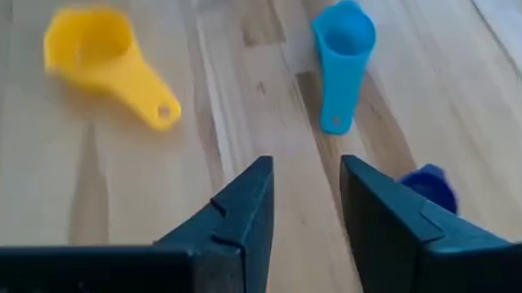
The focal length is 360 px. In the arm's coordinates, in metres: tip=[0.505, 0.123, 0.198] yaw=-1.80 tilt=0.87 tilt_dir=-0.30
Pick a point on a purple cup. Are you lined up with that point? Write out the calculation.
Purple cup: at (428, 184)
Spot straight below the gripper: (269, 255)
Gap right in the image ≈ 0.137 m
Gap up in the image ≈ 0.059 m
Image right, in the arm's axes = (cos(yaw), sin(yaw)) = (cos(-1.80), sin(-1.80)) = (-0.227, -0.974)
Image up, in the arm's axes = (-sin(yaw), cos(yaw)) = (0.974, -0.227)
Move = gap right × image right + gap up × image up = 0.137 × (-0.227, -0.974) + 0.059 × (0.974, -0.227) = (0.026, -0.147) m
Goal = tip + move = (0.505, 0.123) + (0.026, -0.147) = (0.531, -0.024) m
Length of the move = √(0.026² + (-0.147)²) = 0.149 m
Lined up (within 0.02 m)? 0.149 ≥ 0.02, so no
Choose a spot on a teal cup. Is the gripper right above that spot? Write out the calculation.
Teal cup: at (342, 52)
Spot straight below the gripper: (269, 255)
Gap right in the image ≈ 0.074 m
Gap up in the image ≈ 0.199 m
Image right, in the arm's axes = (cos(yaw), sin(yaw)) = (cos(-1.80), sin(-1.80)) = (-0.227, -0.974)
Image up, in the arm's axes = (-sin(yaw), cos(yaw)) = (0.974, -0.227)
Move = gap right × image right + gap up × image up = 0.074 × (-0.227, -0.974) + 0.199 × (0.974, -0.227) = (0.177, -0.117) m
Goal = tip + move = (0.505, 0.123) + (0.177, -0.117) = (0.682, 0.006) m
Length of the move = √(0.177² + (-0.117)²) = 0.212 m
Lined up (within 0.02 m)? 0.212 ≥ 0.02, so no
